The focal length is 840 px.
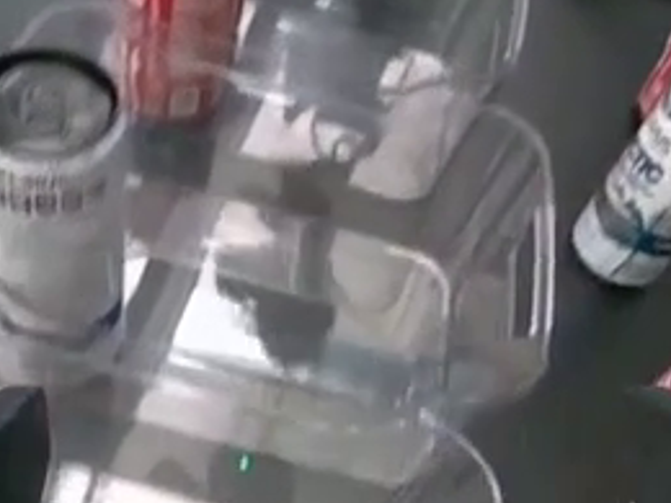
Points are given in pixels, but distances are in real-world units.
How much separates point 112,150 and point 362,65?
33.5 centimetres

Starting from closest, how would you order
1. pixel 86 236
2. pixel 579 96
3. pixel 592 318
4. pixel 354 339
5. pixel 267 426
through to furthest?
pixel 86 236 < pixel 267 426 < pixel 354 339 < pixel 592 318 < pixel 579 96

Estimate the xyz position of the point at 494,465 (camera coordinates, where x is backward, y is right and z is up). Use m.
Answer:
(-0.422, 0.078, -0.108)

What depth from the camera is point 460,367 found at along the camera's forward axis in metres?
0.433

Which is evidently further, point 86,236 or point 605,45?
point 605,45

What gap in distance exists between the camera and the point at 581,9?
707 millimetres

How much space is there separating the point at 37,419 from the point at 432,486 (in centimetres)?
26.3

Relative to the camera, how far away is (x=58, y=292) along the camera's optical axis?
0.330m

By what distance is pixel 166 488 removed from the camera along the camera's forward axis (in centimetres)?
37.7

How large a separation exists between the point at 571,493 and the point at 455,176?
0.182 m

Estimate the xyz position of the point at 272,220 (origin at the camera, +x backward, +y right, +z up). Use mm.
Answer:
(-493, -38, 18)

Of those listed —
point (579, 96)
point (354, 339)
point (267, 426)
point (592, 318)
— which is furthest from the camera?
point (579, 96)

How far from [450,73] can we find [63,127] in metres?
0.381

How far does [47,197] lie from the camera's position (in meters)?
0.287

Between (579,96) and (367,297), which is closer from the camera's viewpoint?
(367,297)

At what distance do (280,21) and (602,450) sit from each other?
1.205 feet

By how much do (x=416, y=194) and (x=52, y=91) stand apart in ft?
0.909

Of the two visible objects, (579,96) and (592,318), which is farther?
(579,96)

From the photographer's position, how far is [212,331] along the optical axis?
437 mm

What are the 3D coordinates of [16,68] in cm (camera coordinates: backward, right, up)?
(-29.8, -11.6, 6.7)

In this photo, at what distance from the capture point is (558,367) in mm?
469

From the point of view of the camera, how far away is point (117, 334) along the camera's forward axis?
0.398m

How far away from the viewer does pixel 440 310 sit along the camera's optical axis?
0.476m
